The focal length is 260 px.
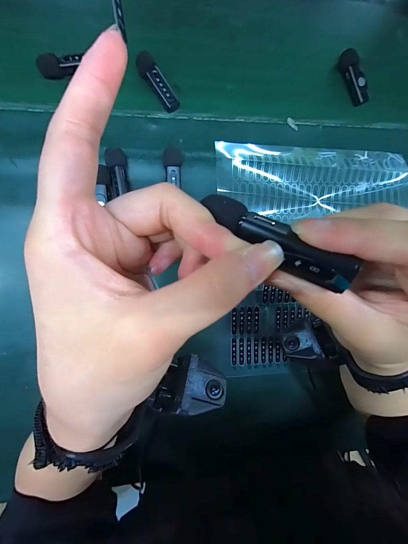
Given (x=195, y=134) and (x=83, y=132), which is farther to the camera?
(x=195, y=134)

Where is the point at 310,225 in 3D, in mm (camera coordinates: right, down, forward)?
(36, -16, 90)

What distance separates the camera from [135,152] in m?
0.284

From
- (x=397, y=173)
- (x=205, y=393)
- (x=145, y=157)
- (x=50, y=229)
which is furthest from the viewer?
(x=397, y=173)

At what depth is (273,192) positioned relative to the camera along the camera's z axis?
1.001 feet

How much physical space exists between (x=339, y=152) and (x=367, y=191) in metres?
0.058

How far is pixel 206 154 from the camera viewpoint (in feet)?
0.973

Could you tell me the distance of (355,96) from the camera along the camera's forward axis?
0.327 metres

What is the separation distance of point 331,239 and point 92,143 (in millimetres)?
86

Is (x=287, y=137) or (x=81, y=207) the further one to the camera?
(x=287, y=137)

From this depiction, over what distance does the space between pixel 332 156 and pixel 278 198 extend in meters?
0.083

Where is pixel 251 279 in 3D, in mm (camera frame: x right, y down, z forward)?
(16, 2, 88)

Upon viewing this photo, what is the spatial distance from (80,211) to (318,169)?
0.295m

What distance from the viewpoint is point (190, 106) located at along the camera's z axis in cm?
30.2

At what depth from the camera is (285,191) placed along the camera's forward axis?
0.307 meters

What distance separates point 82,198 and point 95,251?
0.017m

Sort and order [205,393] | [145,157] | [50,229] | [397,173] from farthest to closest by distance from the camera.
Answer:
1. [397,173]
2. [145,157]
3. [205,393]
4. [50,229]

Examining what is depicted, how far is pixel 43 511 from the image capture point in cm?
20.3

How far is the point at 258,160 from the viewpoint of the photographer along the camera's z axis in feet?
0.968

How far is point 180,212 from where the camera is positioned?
9.6cm

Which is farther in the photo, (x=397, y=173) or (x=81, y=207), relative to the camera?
(x=397, y=173)

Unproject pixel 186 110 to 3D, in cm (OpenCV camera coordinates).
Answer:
(-2.0, -18.5, 30.2)
